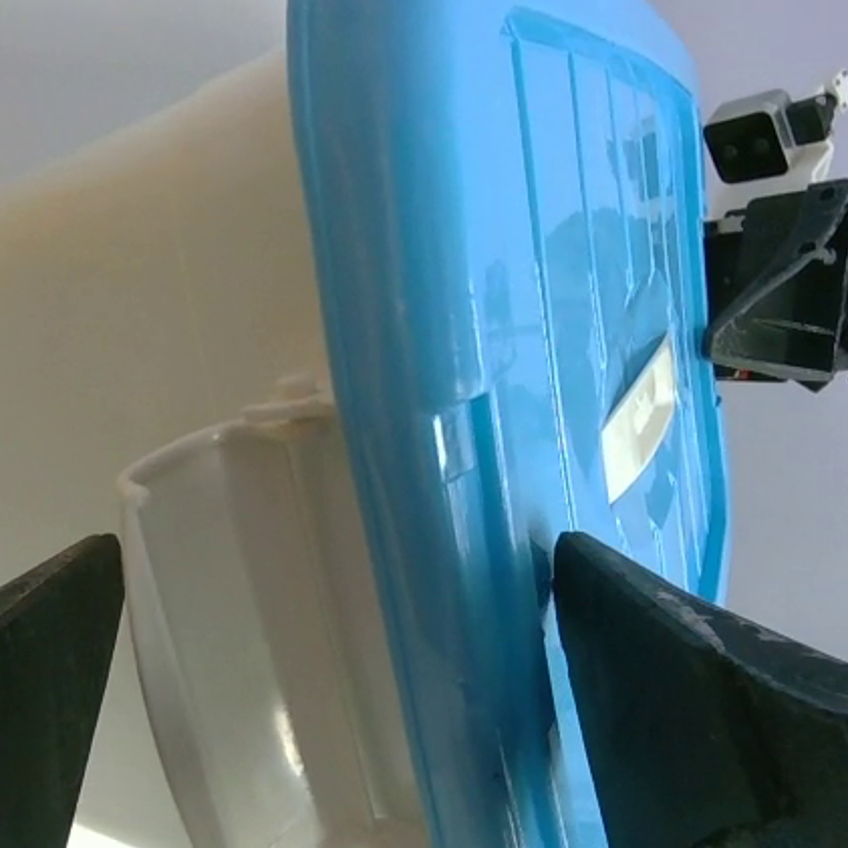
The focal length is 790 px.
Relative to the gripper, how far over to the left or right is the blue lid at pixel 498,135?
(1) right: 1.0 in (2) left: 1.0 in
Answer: 1
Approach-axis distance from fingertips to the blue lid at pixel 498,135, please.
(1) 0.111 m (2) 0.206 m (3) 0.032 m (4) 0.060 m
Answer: 3
